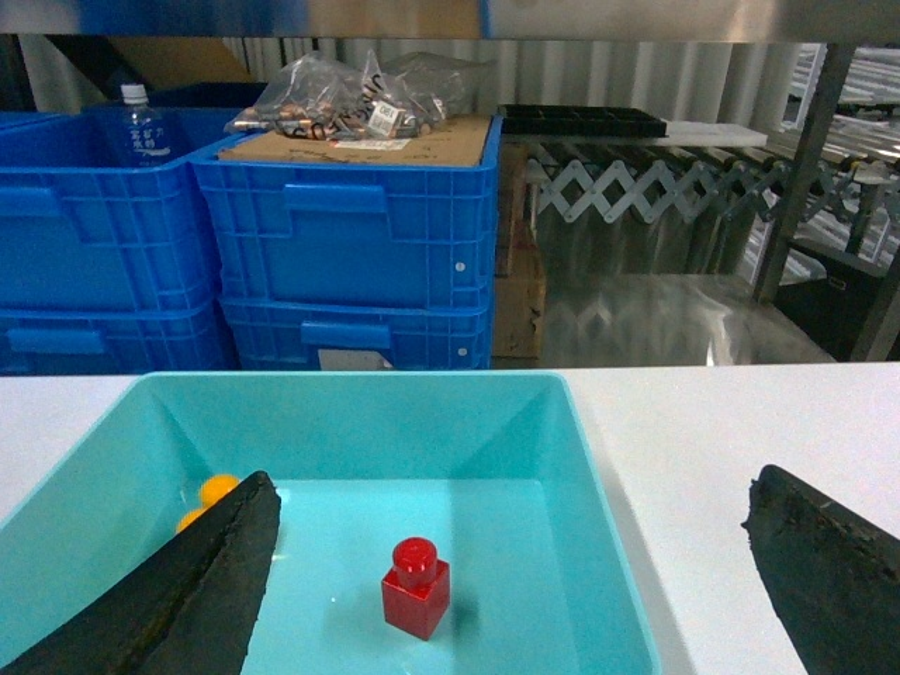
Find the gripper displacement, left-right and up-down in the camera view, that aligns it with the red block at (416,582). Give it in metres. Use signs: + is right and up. (-0.035, -0.208)
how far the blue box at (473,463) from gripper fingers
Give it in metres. 0.357
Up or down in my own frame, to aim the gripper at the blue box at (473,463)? down
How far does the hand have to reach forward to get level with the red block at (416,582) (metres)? 0.138
